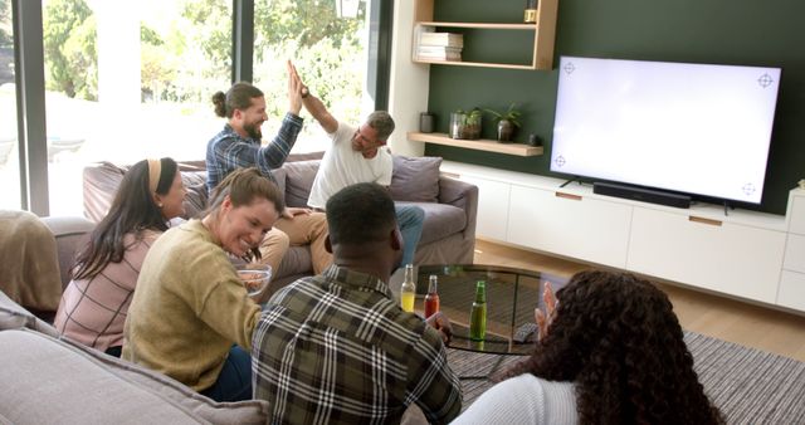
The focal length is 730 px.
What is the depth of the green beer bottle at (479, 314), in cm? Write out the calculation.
Edges: (480, 280), (477, 341)
True size ≈ 23.3 cm
Size in pixels = √((480 − 477)² + (341 − 280)²) = 61 px
Depth = focal length × true size ÷ size in pixels = 730 × 23.3 ÷ 61 = 278.8 cm
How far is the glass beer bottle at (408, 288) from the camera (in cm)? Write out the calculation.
Edges: (410, 264), (406, 311)
True size ≈ 18.3 cm
Size in pixels = √((410 − 406)² + (311 − 264)²) = 47 px
Depth = focal length × true size ÷ size in pixels = 730 × 18.3 ÷ 47 = 284.2 cm
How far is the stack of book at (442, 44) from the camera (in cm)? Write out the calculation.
Edges: (417, 45), (463, 47)
True size ≈ 37.2 cm
Size in pixels = √((463 − 417)² + (47 − 45)²) = 46 px
Depth = focal length × true size ÷ size in pixels = 730 × 37.2 ÷ 46 = 590.3 cm
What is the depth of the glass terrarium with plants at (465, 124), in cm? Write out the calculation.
Edges: (449, 124), (481, 124)
True size ≈ 26.0 cm
Size in pixels = 481 − 449 = 32 px
Depth = focal length × true size ÷ size in pixels = 730 × 26.0 ÷ 32 = 593.1 cm
